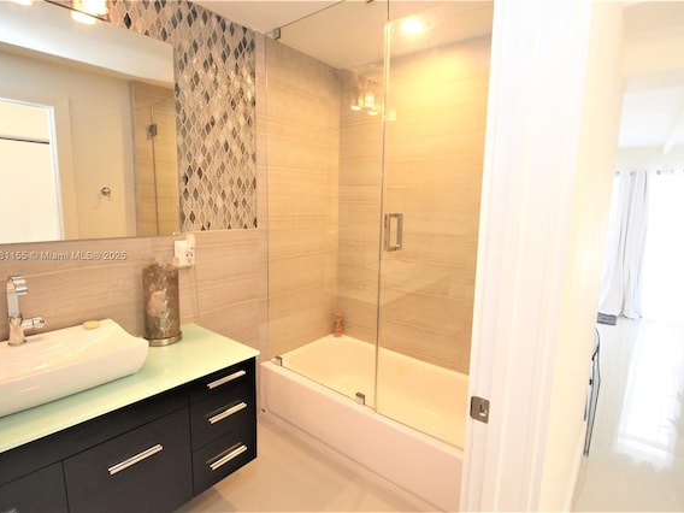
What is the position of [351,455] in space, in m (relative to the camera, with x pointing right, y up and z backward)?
(0.06, -1.15, -2.06)

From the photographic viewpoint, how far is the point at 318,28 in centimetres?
226

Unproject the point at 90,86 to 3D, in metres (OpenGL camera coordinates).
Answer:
(-1.12, 0.77, -1.66)

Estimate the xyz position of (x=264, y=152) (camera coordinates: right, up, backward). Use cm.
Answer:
(-51, 69, -238)

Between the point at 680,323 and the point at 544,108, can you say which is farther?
the point at 680,323

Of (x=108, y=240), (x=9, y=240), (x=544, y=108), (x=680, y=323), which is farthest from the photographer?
(x=680, y=323)

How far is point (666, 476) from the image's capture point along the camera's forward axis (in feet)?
6.64

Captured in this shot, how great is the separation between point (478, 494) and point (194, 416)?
4.01 feet

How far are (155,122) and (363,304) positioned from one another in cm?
190

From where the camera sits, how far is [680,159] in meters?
4.86

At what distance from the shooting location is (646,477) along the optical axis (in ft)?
6.60

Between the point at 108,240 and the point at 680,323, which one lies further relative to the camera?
the point at 680,323

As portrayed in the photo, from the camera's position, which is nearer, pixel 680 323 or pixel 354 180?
pixel 354 180

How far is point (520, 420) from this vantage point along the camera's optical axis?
783mm

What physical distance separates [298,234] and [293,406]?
3.96 ft

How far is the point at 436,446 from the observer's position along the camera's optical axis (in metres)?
1.70

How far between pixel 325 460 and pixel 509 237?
1.93 meters

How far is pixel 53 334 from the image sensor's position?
1.58m

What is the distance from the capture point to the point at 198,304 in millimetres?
2106

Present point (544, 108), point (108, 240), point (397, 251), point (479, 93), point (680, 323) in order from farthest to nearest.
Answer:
1. point (680, 323)
2. point (397, 251)
3. point (479, 93)
4. point (108, 240)
5. point (544, 108)

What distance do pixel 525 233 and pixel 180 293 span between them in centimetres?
183

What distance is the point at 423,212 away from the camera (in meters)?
2.50

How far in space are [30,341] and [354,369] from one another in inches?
78.6
